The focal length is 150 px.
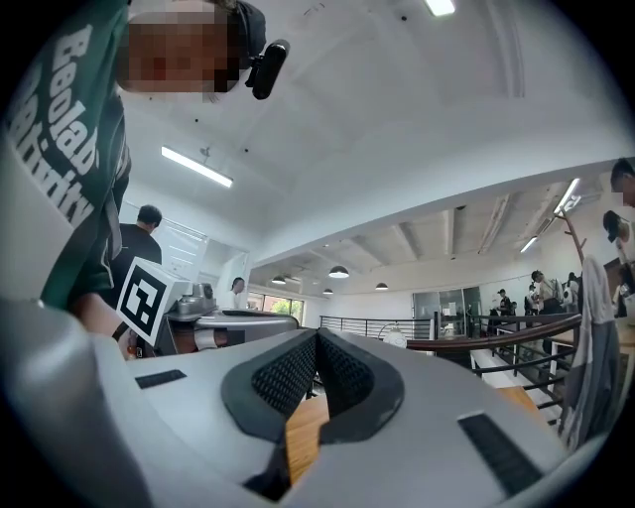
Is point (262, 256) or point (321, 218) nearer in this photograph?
point (321, 218)

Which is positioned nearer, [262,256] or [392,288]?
[262,256]

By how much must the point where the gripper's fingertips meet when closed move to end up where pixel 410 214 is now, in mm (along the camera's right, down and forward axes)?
(909, -456, 1227)

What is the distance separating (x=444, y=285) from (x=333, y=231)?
559.6 cm

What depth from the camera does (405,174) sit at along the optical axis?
1385 millimetres

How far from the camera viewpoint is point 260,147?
224.2 cm

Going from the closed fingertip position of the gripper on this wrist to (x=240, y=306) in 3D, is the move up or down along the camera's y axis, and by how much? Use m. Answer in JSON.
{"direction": "down", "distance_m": 1.022}

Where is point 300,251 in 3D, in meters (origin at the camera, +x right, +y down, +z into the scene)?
(-0.307, -0.063, 2.430)

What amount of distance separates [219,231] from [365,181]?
3.016 meters

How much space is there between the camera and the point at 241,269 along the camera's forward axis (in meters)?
3.099

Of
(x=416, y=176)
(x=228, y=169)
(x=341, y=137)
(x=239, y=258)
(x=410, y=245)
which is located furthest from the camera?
(x=410, y=245)

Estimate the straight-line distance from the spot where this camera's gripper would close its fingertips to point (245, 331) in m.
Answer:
0.067

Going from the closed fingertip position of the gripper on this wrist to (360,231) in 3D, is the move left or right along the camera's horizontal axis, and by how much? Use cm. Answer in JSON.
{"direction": "right", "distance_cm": 49.7}

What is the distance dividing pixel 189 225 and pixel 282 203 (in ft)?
6.811

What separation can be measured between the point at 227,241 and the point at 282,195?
5.167ft

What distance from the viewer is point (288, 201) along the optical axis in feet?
10.079

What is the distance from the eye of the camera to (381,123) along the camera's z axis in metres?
1.723

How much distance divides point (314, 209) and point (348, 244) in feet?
8.848

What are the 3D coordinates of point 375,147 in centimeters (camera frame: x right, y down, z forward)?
(80.4, -154.2, 180.5)

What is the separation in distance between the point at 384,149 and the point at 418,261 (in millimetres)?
5334

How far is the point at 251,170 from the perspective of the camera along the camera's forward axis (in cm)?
262.3

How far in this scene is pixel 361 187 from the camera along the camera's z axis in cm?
176.8

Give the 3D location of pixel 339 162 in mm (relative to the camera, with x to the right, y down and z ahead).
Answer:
(344, -1548, 2256)

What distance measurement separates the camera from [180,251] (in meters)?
2.435

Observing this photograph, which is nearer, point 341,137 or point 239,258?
point 341,137

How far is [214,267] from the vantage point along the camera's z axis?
3031 mm

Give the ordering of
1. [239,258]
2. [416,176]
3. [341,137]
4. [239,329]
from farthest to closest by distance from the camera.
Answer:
[239,258], [341,137], [416,176], [239,329]
